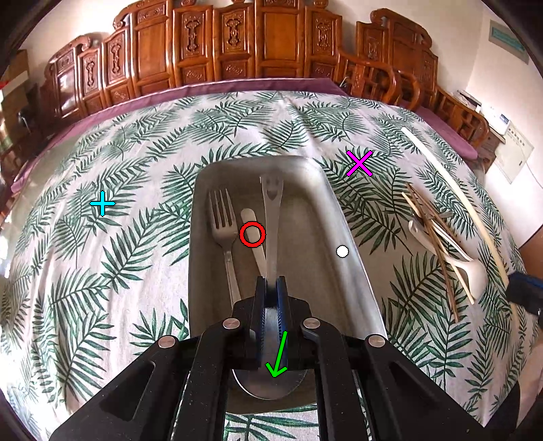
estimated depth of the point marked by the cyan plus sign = 23.1 cm.
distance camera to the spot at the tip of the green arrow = 9.6 cm.
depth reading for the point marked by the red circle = 20.4 cm.
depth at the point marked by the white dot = 16.8 cm.
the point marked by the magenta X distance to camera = 29.6 cm.
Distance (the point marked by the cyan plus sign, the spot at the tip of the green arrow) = 31.0 cm.
